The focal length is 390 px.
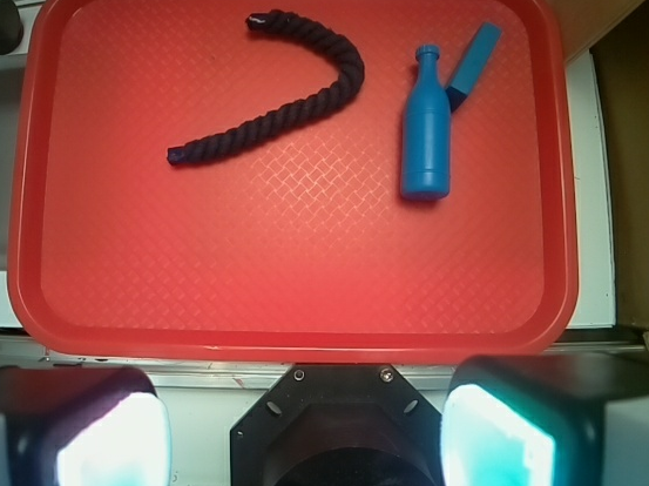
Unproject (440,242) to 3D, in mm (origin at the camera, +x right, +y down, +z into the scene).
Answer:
(82, 0, 280)

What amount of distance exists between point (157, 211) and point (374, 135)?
165 millimetres

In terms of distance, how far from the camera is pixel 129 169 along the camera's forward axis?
0.881ft

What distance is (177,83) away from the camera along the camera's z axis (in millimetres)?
278

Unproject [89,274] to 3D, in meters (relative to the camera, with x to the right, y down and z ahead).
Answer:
(-0.166, 0.022, 0.258)

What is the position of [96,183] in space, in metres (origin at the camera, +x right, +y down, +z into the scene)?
(-0.165, -0.044, 0.265)

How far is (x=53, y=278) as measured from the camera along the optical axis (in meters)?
0.26

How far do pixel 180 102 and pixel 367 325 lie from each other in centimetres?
21.1

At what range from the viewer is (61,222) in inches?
10.25

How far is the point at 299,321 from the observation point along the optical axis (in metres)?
0.27

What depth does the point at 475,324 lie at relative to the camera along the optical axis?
276 mm

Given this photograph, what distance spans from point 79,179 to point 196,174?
3.44 inches

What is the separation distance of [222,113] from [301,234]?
106 mm

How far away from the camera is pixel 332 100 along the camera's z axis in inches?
10.87

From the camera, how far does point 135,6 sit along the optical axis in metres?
0.28

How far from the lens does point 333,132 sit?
0.927ft

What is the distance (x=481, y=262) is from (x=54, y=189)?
31.4cm

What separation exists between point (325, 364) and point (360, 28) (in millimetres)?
246
